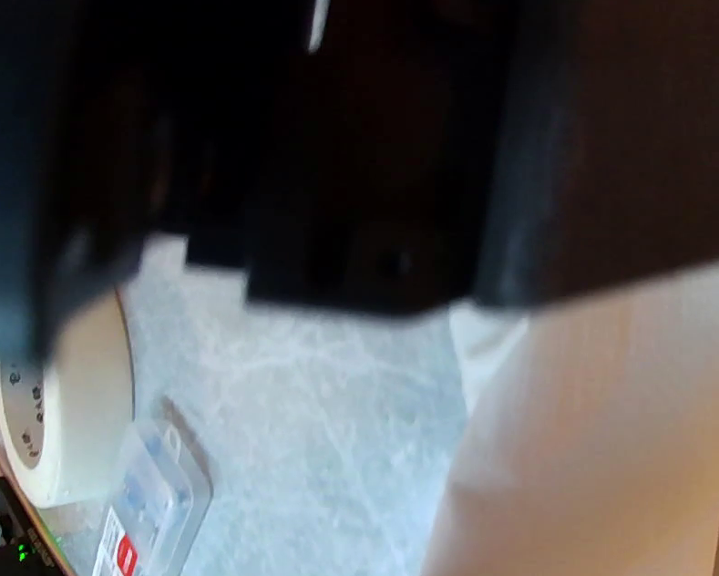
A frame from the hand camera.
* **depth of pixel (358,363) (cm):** 15.9
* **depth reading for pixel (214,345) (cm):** 20.2
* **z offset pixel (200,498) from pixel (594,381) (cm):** 9.0
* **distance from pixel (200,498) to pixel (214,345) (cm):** 5.4
